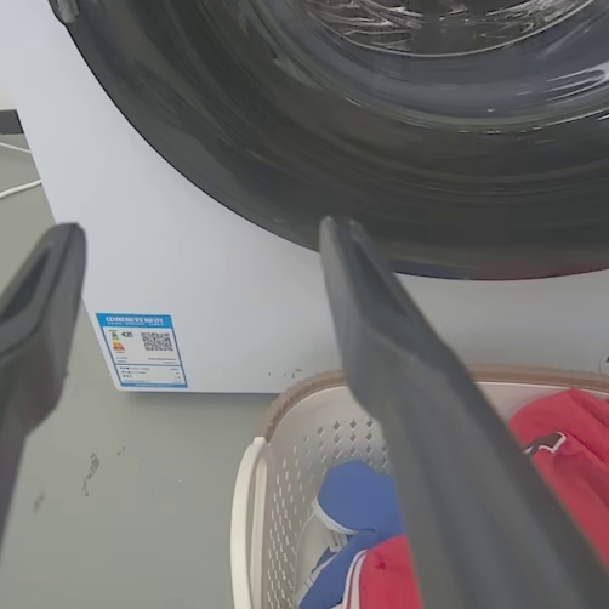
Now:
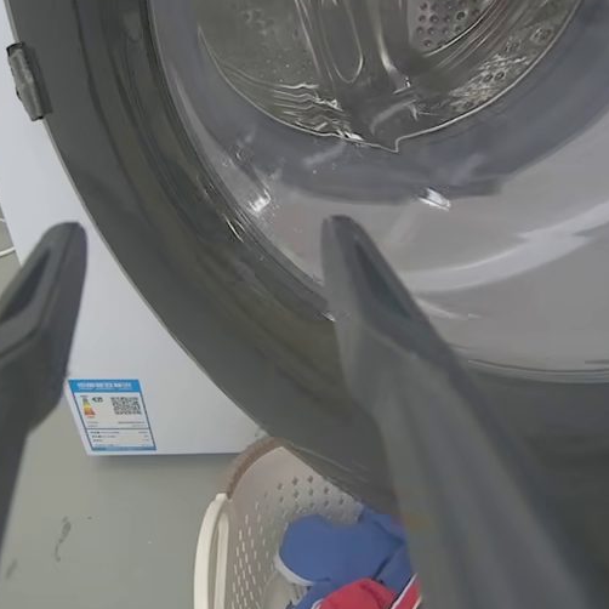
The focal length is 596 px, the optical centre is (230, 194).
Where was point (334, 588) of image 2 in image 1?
[379, 540]
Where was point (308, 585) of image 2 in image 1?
[349, 533]
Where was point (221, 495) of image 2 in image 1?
[259, 438]
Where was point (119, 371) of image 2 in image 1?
[151, 305]
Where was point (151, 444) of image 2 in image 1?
[182, 381]
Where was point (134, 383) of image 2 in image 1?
[165, 319]
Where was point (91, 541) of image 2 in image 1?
[120, 477]
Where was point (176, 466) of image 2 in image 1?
[208, 404]
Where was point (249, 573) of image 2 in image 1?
[285, 518]
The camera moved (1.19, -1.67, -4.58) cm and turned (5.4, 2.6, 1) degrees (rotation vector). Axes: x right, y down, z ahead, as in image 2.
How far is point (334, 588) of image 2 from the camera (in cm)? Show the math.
Same point in image 1: (379, 540)
Lens distortion: too large to triangulate
Estimated depth ≈ 42.2 cm
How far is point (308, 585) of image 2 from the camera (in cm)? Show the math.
Same point in image 1: (349, 533)
Lens distortion: too large to triangulate
Estimated depth ≈ 44.6 cm
